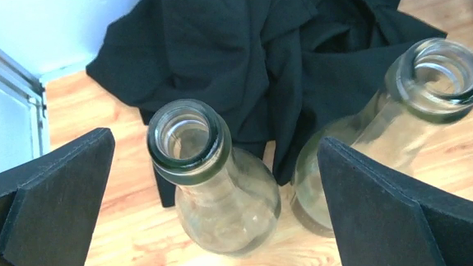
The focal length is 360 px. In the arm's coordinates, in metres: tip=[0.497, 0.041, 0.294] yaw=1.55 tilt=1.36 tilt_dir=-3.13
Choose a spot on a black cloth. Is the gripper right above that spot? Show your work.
Black cloth: pixel (266, 35)
Going straight down, the gripper lands at: (214, 140)
Error right in the picture: about 0.025 m
Error up in the picture: about 0.196 m
Picture right, in the arm's axes = (cos(yaw), sin(yaw)) = (cos(1.55), sin(1.55)) = (0.021, 1.000)
Picture up, in the arm's axes = (-sin(yaw), cos(yaw)) = (-1.000, 0.021)
Move = error right * picture right + error up * picture up = 0.025 * (0.021, 1.000) + 0.196 * (-1.000, 0.021) = (-0.195, 0.029) m
Target = tip + move = (0.497, 0.041) + (-0.195, 0.029) = (0.302, 0.070) m
Length of the move = sqrt((-0.195)^2 + 0.029^2) = 0.197 m
Lined up (within 0.02 m)? 0.197 >= 0.02, so no
